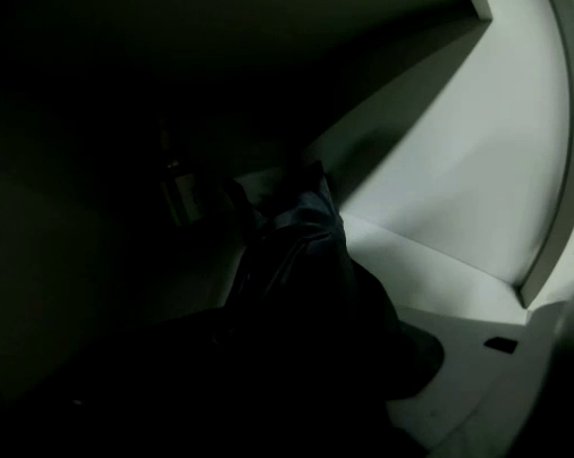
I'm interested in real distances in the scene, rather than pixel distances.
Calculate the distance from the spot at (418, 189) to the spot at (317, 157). Taking depth into account, the spot at (418, 189) and the spot at (317, 157) are 16.6 centimetres apart.
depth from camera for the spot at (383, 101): The depth of the spot at (383, 101) is 12.2 centimetres.
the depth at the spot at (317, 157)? The spot at (317, 157) appears at a camera distance of 25.8 centimetres.
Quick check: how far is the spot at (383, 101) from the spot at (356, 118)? Straight-line distance, the spot at (383, 101) to the spot at (356, 118): 4.1 centimetres.
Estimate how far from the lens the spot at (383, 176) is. The distance from the camera to the spot at (383, 176) is 16.6 centimetres.
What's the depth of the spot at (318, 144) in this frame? From the lens, the spot at (318, 144) is about 24.2 centimetres away.
